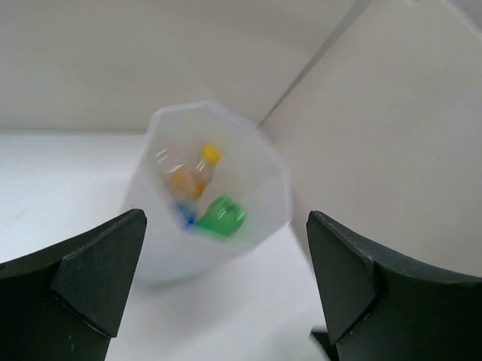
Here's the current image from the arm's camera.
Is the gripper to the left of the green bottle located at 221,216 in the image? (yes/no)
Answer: no
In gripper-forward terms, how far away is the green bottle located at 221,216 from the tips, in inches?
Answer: 7.4
